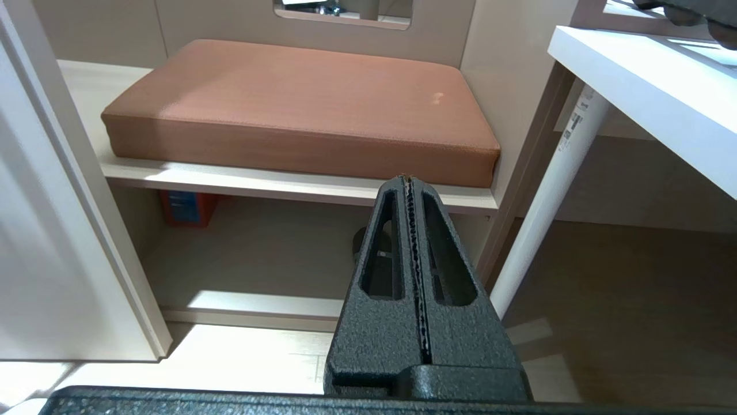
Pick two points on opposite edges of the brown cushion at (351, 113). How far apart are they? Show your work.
Real span ≈ 64.8 cm
Edges: (121, 94), (488, 125)
Apparent span = √((488 − 121)² + (125 − 94)²) = 368 px
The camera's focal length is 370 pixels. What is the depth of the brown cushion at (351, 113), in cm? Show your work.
Distance = focal length × real span ÷ apparent span = 370 × 64.8 ÷ 368 = 65.2 cm
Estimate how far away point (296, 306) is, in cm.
85.6
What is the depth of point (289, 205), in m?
1.090
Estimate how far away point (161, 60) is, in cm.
90.6
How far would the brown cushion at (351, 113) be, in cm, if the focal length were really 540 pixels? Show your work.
Distance = focal length × real span ÷ apparent span = 540 × 64.8 ÷ 368 = 95.1 cm
